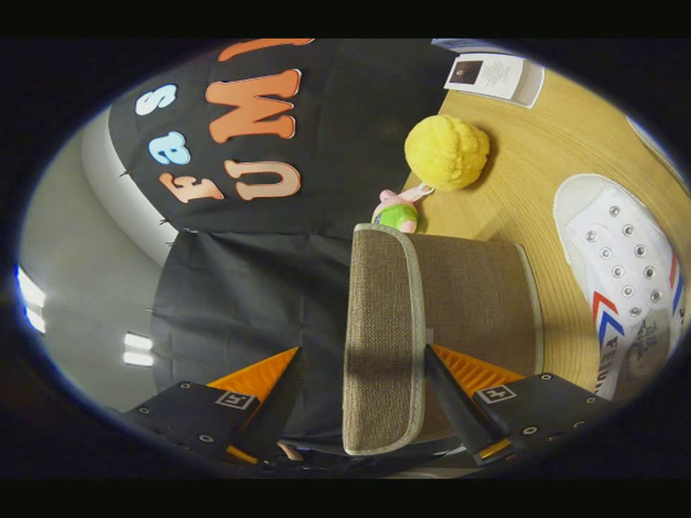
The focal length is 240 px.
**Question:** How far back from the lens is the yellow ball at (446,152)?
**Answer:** From where the picture was taken, the yellow ball at (446,152) is about 10.1 inches away.

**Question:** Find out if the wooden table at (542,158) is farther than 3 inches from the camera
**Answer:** Yep

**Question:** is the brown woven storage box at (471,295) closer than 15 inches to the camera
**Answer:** Yep

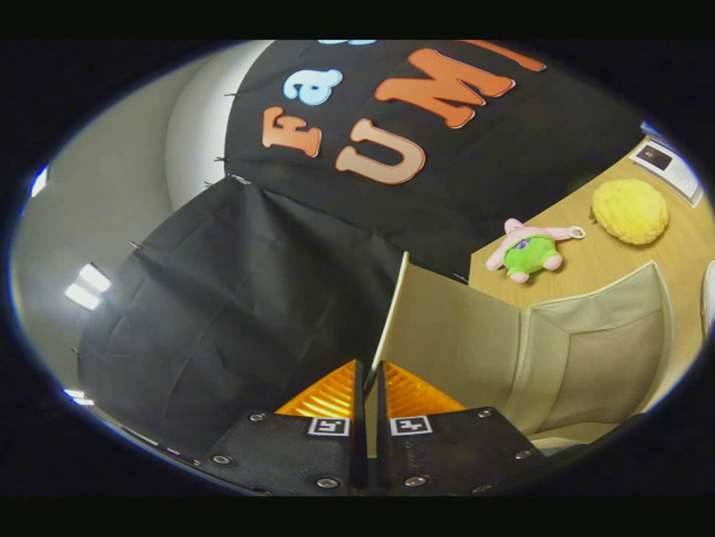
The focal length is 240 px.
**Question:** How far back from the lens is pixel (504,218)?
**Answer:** From where the picture was taken, pixel (504,218) is about 30.7 inches away.

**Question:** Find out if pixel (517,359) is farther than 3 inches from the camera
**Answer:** Yep

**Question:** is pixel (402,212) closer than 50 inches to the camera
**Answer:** Yep

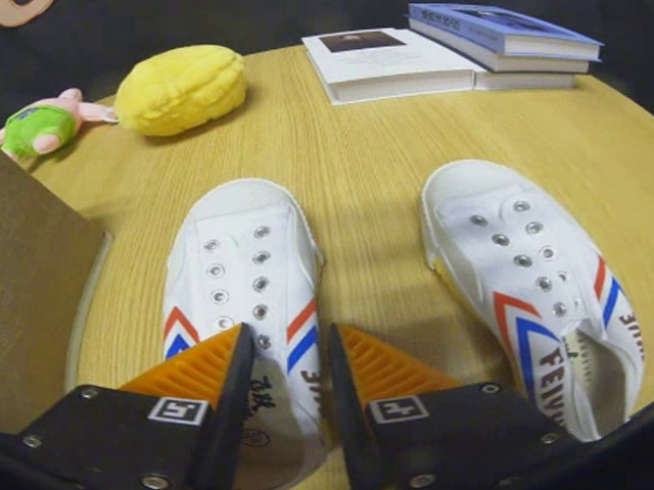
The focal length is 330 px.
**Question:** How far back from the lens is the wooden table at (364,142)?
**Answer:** From where the picture was taken, the wooden table at (364,142) is about 10.1 inches away.

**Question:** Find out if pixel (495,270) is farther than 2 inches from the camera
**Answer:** Yep

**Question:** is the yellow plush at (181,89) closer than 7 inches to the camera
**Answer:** Nope

